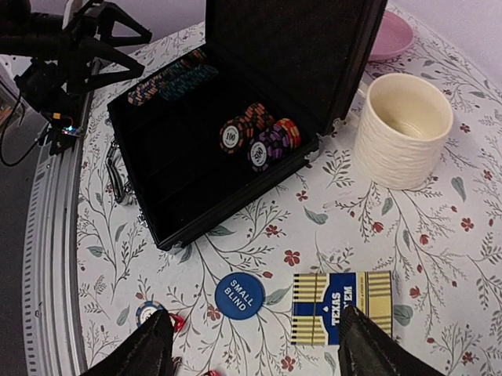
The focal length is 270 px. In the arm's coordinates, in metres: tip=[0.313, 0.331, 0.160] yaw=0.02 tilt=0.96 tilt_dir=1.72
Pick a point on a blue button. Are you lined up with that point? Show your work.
Blue button: pixel (239, 294)
Spot straight below the gripper: (287, 321)
Offset right in the picture ≈ -0.044 m
Offset up in the picture ≈ 0.029 m
Picture right, in the arm's axes = (cos(yaw), sin(yaw)) = (cos(0.02), sin(0.02)) = (1.000, 0.020)
Picture up, in the arm's axes = (-sin(yaw), cos(yaw)) = (-0.020, 1.000)
Move = offset right * picture right + offset up * picture up = -0.044 * (1.000, 0.020) + 0.029 * (-0.020, 1.000) = (-0.045, 0.028) m
New position = tip + move = (0.313, 0.331) + (-0.045, 0.028) = (0.268, 0.359) m
Length of the move = sqrt((-0.045)^2 + 0.028^2) = 0.053 m
Lined up (within 0.02 m)? 0.053 >= 0.02, so no
